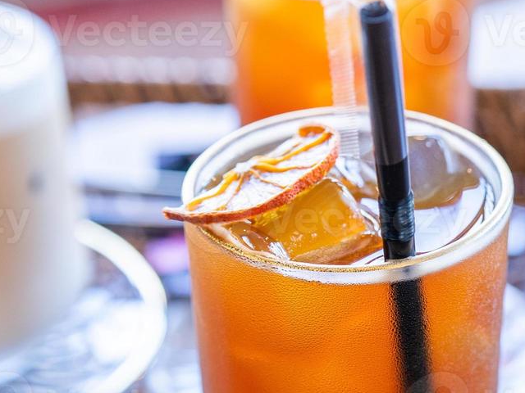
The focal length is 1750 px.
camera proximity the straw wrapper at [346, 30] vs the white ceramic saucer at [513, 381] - the straw wrapper
